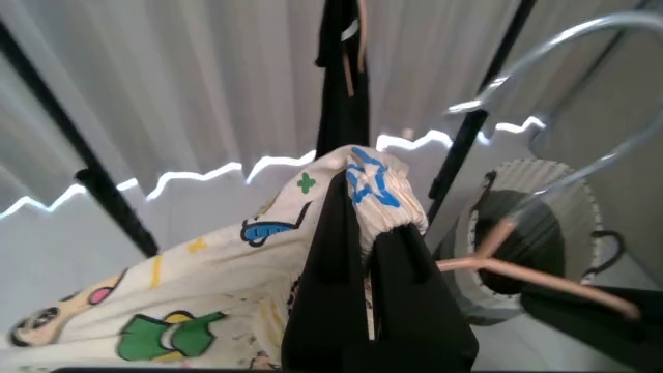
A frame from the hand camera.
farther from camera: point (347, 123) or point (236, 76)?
point (236, 76)
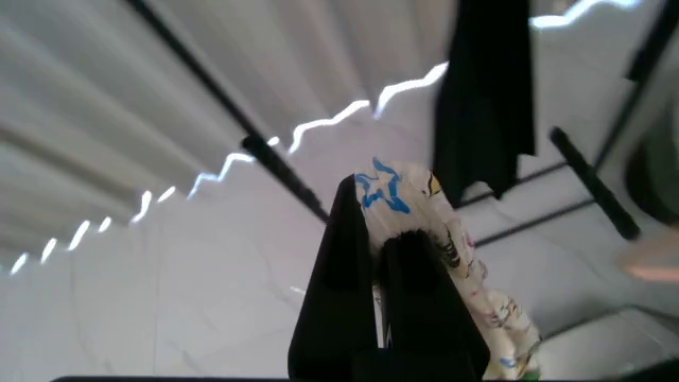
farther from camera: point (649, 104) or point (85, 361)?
point (85, 361)
